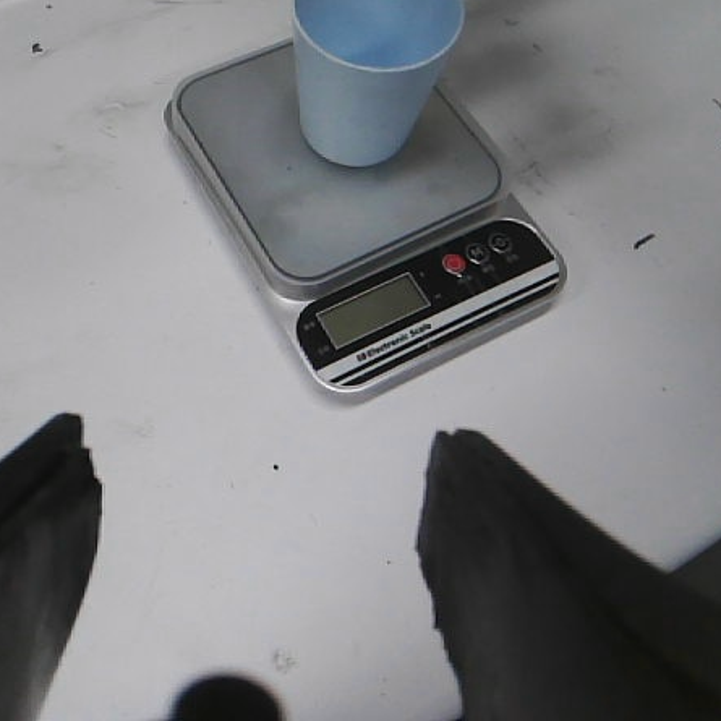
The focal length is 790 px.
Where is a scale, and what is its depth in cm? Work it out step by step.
Location: (405, 260)
Endpoints: (247, 260), (480, 129)
Apparent size = √((480 - 247)² + (260 - 129)²) = 267 px
Actual size ≈ 14.6 cm
Depth = focal length × actual size / apparent size = 790 × 14.6 / 267 = 43.2 cm
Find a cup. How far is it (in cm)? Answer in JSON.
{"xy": [379, 15], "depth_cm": 38.7}
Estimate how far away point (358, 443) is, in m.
0.38
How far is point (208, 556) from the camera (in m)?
0.35
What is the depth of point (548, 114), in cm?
48.3
